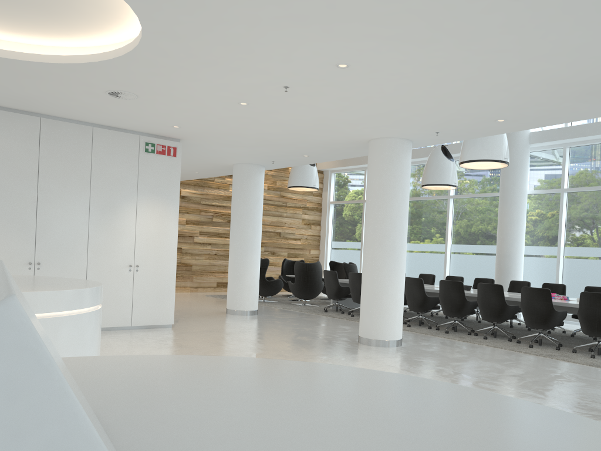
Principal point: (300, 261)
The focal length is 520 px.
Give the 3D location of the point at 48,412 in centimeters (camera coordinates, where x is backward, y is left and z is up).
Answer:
(-31, 15, -9)

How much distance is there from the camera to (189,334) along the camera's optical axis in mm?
8003

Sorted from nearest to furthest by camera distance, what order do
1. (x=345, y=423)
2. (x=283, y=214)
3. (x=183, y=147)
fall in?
(x=345, y=423), (x=183, y=147), (x=283, y=214)

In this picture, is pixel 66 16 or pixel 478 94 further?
pixel 478 94

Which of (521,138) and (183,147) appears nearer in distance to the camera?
(183,147)

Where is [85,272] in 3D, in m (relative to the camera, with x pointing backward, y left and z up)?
(-7.72, 3.19, -0.17)

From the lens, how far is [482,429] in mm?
1061

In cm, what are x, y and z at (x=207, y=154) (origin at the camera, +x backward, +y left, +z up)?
(-983, 176, 202)

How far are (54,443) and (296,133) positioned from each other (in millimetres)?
7651

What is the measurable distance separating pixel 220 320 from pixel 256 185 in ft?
9.48

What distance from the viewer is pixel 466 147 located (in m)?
9.33

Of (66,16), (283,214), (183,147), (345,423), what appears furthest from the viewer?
(283,214)

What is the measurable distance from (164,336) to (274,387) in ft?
22.2

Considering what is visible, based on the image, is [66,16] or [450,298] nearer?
[66,16]

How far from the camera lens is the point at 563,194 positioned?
12556 mm

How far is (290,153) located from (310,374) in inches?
321

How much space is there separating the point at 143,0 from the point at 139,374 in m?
3.32

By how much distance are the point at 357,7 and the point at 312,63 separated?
117 centimetres

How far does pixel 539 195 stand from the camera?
43.2 feet

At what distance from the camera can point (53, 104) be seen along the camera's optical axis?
6775 mm

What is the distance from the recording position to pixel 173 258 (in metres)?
8.55

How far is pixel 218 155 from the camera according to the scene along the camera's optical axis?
9.83 metres

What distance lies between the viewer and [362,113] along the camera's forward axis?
6441 millimetres
